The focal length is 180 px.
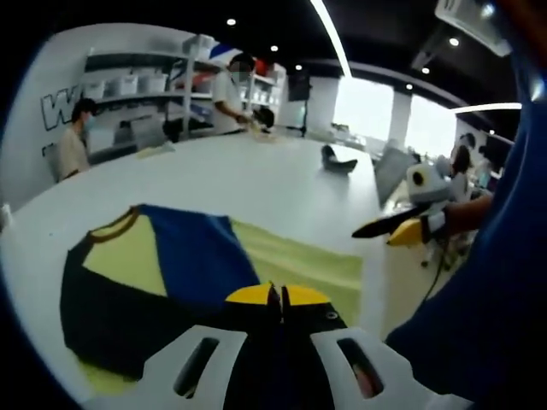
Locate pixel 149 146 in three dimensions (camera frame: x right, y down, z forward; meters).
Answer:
(-1.196, -0.544, 1.317)

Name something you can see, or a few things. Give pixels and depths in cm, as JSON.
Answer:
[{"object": "white table", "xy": [256, 179], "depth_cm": 53.5}, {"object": "garment", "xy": [171, 256], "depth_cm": 22.1}, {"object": "pale yellow-green template", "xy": [316, 261], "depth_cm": 25.3}]

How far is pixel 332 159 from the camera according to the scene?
727 millimetres

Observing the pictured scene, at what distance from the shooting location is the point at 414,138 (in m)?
4.097

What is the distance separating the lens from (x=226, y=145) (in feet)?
3.280

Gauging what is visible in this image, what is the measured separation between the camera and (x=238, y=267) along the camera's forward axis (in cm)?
22.5

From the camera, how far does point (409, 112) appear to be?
3.872m

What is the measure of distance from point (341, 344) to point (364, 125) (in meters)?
5.871

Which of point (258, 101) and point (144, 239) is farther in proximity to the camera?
point (258, 101)

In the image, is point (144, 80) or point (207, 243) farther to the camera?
point (144, 80)

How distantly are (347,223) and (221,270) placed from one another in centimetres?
27.2

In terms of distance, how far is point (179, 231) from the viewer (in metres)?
0.269

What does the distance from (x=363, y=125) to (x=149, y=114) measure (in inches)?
212.46

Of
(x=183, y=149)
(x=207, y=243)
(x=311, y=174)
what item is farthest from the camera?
(x=183, y=149)

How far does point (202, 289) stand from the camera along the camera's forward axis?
18.7 cm

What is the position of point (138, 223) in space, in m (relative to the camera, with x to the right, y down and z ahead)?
(-0.263, 0.034, 0.267)

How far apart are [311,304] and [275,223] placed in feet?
0.859

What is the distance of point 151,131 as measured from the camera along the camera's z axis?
1.356 meters
